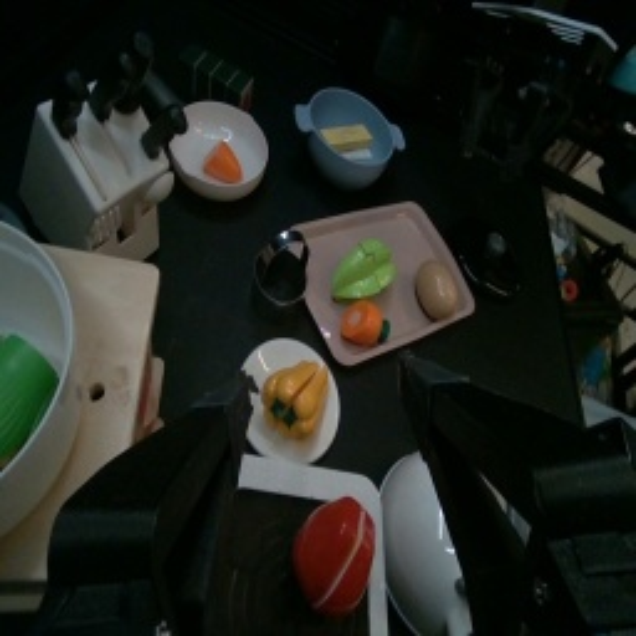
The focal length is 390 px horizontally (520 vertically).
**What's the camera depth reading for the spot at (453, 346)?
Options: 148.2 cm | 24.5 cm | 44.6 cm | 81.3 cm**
44.6 cm

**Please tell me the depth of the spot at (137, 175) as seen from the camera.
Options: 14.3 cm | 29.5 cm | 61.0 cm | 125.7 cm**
29.5 cm

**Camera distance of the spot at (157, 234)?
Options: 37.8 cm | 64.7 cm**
37.8 cm

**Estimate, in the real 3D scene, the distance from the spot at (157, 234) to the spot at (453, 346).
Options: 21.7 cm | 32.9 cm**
32.9 cm

